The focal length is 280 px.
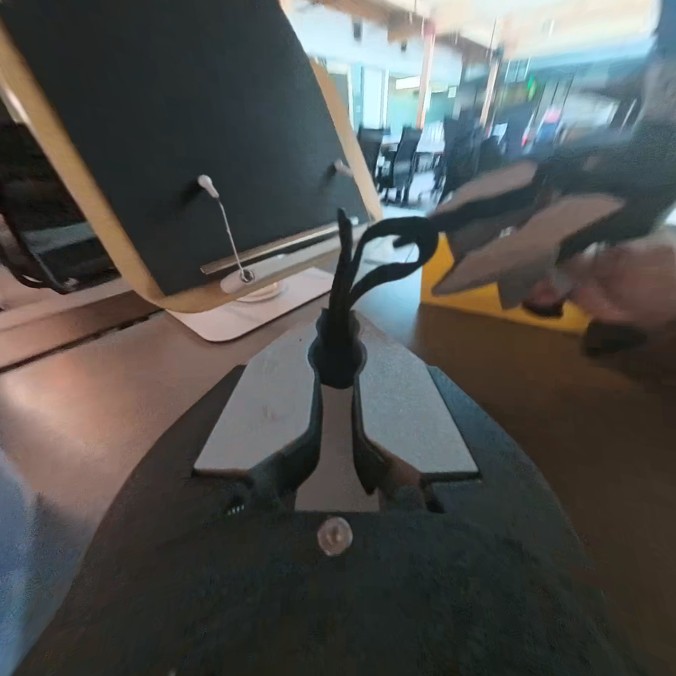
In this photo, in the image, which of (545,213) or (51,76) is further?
(51,76)

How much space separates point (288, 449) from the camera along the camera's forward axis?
0.225 feet

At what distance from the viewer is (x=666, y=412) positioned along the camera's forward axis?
0.234 metres

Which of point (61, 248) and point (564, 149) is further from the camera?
point (61, 248)

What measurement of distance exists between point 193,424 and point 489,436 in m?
0.077

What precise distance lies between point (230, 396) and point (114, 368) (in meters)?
0.286

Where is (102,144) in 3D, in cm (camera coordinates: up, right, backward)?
(13.9, -17.0, -20.4)

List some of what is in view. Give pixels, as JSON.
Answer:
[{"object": "black looped fabric strap", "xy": [369, 263]}]

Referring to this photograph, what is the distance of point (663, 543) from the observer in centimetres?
16.1

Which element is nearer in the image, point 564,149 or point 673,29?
point 673,29

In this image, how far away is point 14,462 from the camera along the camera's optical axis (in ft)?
0.679

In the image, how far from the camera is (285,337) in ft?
0.361

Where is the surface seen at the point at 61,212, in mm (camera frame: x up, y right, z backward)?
(562, -1238, -1271)

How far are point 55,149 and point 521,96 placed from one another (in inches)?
266.62

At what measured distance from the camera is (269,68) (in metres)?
0.313

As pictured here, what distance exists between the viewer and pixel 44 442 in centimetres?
22.1

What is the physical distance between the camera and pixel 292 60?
0.335m

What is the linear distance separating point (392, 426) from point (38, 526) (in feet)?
0.780
